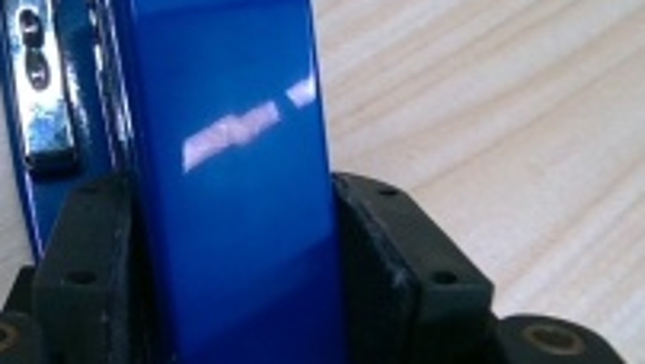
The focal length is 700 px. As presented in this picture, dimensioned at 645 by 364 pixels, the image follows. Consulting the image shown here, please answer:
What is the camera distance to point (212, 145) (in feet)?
0.287

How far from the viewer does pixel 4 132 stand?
124 millimetres

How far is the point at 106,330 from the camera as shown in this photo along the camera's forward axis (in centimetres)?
7.1

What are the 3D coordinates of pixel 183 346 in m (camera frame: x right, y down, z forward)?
(-0.017, 0.020, 0.083)

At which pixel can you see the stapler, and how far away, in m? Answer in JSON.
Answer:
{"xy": [221, 218], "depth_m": 0.087}

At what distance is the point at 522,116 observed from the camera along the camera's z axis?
167 mm

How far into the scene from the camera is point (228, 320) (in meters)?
0.085

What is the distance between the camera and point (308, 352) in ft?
0.290

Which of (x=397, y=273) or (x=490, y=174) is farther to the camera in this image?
(x=490, y=174)

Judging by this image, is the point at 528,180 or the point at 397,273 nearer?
the point at 397,273

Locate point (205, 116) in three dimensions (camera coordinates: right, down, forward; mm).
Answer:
(-15, -8, 88)

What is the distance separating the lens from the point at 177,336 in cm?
8.3

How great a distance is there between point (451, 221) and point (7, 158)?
0.092 metres

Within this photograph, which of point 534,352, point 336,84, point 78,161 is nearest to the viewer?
point 534,352

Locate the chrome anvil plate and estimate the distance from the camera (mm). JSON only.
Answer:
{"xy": [43, 55], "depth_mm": 111}

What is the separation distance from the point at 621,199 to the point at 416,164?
0.049 m

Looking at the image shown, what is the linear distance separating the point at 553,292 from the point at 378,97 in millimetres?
56

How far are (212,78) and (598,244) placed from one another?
0.360ft

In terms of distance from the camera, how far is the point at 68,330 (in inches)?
2.74
